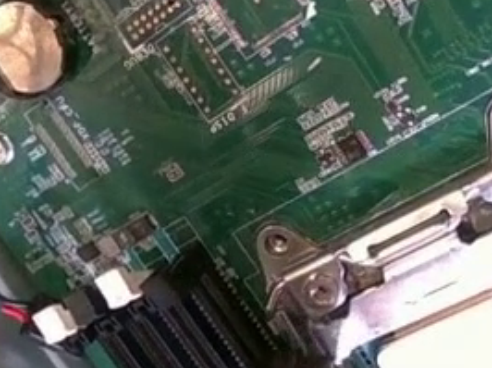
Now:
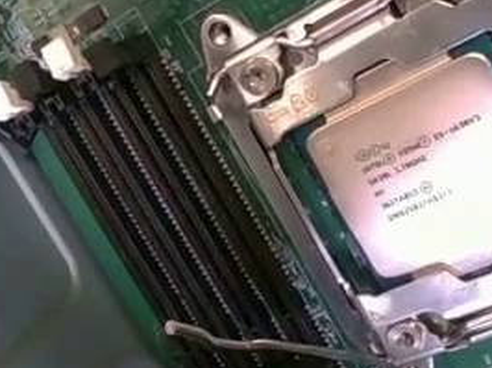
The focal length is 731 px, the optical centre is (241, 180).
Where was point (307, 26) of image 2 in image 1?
[371, 247]
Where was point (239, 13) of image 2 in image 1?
[295, 225]
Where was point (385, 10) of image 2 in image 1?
[453, 233]
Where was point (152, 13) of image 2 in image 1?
[203, 223]
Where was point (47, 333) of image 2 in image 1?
out of view
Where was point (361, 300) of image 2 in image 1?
out of view
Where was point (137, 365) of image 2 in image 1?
out of view
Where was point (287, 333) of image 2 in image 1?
out of view
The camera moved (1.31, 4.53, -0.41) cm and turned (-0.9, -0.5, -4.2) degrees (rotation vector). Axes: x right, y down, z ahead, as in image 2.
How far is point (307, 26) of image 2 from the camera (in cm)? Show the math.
Match in image 1: (371, 247)
Lens distortion: small
Without the rotation = (371, 247) rotated by (0.9, 0.5, 4.2) degrees = (373, 245)
Parallax in y = 245 - 26 = 219 px
Pixels from centre = 245 - 180 = 65 px
Depth = (focal length × move down - pixels from centre × move ahead) / parallax = (731 × 4.53 - 65 × (-0.41)) / 219 = (3311.43 - (-26.65)) / 219 = 3338.08 / 219 = 15.2 cm
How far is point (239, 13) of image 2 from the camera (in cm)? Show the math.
Match in image 1: (295, 225)
Lens distortion: small
Without the rotation = (295, 225) rotated by (0.9, 0.5, 4.2) degrees = (298, 218)
Parallax in y = 218 - 13 = 205 px
Pixels from centre = 218 - 180 = 38 px
Depth = (focal length × move down - pixels from centre × move ahead) / parallax = (731 × 4.53 - 38 × (-0.41)) / 205 = (3311.43 - (-15.58)) / 205 = 3327.01 / 205 = 16.2 cm
